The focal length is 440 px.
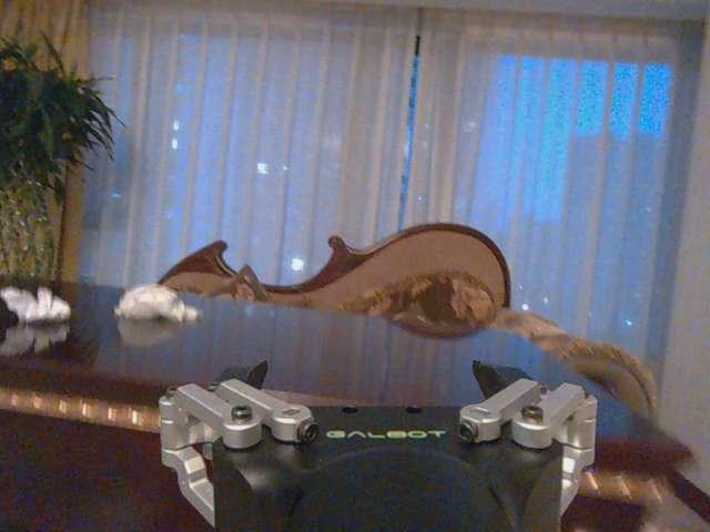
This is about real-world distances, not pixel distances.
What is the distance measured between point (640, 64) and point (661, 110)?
296mm

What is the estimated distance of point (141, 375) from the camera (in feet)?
1.182

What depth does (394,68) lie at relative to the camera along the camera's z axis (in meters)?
2.626

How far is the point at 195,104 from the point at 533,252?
7.506ft

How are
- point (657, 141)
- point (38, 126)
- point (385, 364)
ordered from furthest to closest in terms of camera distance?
point (657, 141) → point (38, 126) → point (385, 364)

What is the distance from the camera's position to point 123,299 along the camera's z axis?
0.560 meters

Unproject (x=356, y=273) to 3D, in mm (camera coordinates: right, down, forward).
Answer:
(30, 21, 2039)

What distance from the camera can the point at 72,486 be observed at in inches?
14.14

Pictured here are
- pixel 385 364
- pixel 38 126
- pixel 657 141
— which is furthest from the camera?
pixel 657 141

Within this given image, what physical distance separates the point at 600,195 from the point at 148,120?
283.8 cm

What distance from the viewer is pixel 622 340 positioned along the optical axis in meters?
2.507

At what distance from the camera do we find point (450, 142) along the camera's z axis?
264.5cm

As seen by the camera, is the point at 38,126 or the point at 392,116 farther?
the point at 392,116

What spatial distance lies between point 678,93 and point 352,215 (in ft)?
6.667

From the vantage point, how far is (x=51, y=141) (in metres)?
1.898

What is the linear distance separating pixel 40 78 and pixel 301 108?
1.346 meters

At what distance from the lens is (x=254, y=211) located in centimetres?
276.4

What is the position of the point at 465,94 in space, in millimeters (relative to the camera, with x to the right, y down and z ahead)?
(701, -1062, 2631)

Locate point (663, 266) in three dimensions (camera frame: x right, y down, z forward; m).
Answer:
(1.826, -0.013, 2.503)

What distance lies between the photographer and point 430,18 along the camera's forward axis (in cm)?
262.4

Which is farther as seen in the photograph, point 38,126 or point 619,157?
point 619,157

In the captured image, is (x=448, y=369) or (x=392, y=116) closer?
(x=448, y=369)

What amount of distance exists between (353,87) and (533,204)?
1.306 meters
